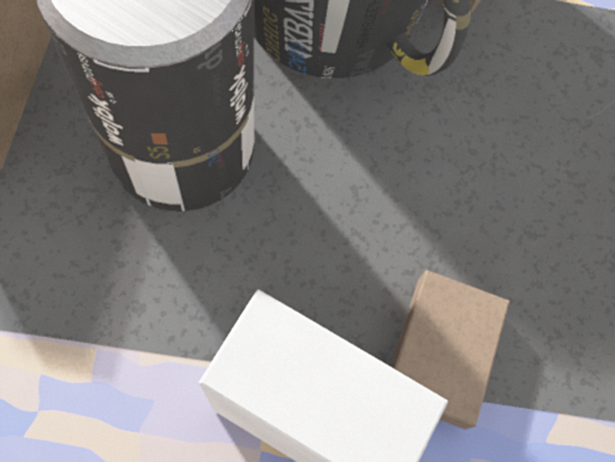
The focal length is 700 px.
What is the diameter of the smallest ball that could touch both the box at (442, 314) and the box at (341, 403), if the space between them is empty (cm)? 0.6 centimetres
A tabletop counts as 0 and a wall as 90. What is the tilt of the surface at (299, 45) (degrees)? 86 degrees
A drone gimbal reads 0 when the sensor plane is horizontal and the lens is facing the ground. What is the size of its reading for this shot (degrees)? 20 degrees
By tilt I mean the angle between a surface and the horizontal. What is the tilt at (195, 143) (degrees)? 90 degrees
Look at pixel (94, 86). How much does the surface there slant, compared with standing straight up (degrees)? 0 degrees
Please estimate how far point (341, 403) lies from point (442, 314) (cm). 9.2 centimetres
